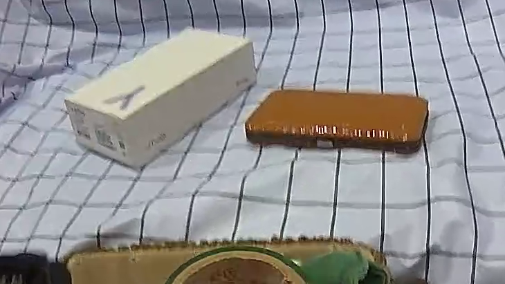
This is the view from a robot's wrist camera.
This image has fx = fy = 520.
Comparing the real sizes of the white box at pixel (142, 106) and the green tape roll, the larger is the white box.
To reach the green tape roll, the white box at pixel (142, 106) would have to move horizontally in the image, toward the right.
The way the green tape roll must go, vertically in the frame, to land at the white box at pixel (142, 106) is up.
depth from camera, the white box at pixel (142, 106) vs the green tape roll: farther
